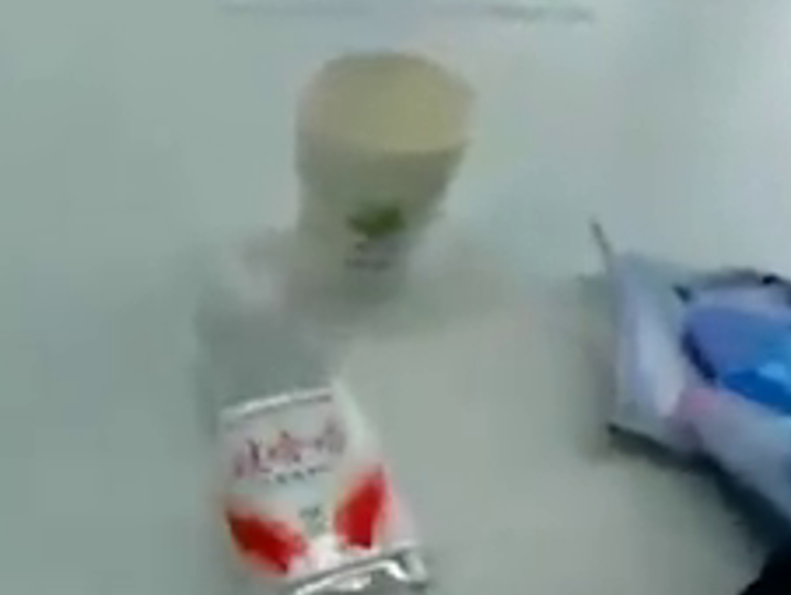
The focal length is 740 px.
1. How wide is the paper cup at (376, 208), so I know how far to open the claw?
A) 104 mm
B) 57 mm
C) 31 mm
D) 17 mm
B
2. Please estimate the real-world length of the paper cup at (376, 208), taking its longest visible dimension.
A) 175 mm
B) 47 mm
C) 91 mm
C
